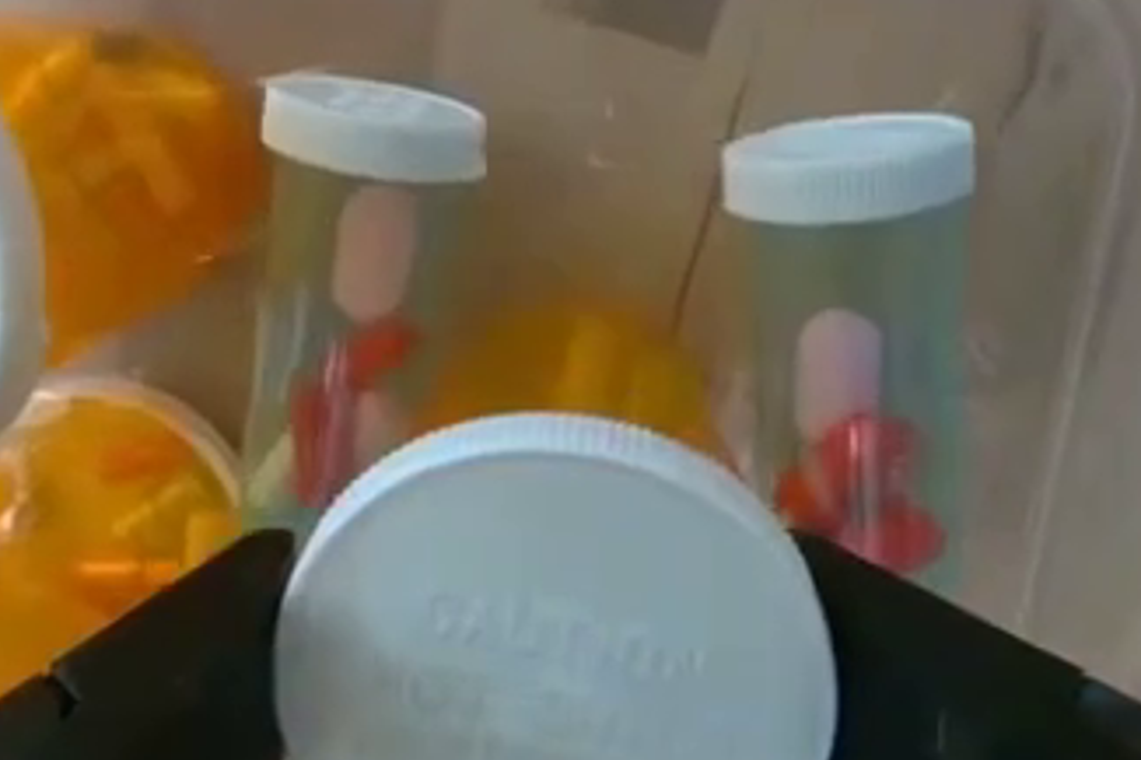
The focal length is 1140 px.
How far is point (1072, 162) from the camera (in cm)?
14.0
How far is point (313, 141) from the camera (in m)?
0.141
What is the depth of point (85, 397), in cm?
16.9
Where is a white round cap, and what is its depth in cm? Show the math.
Position in the image: (558, 663)
Opposite edges: (278, 674), (831, 674)
Size in the image = 831 - 278 = 553 px
True size: about 4.4 cm
Depth = focal length * true size / size in the image = 1140 * 4.4 / 553 = 9.1 cm
